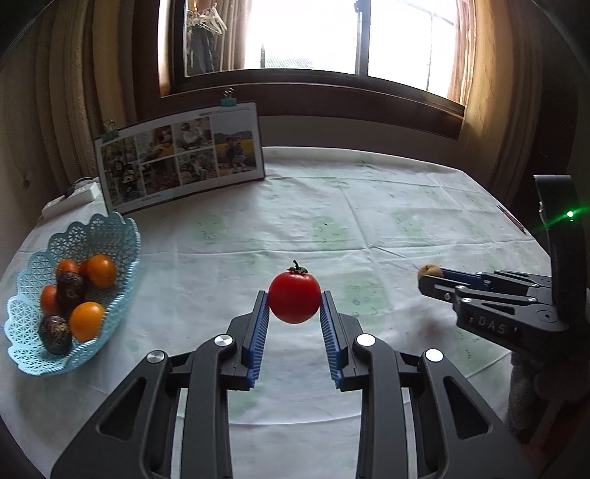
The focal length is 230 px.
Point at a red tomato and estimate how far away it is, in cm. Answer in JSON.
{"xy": [294, 293], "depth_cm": 11.0}
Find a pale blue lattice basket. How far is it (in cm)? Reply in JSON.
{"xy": [113, 235], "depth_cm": 21.0}
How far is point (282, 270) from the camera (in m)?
0.228
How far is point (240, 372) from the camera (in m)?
0.064
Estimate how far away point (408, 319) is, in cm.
18.2
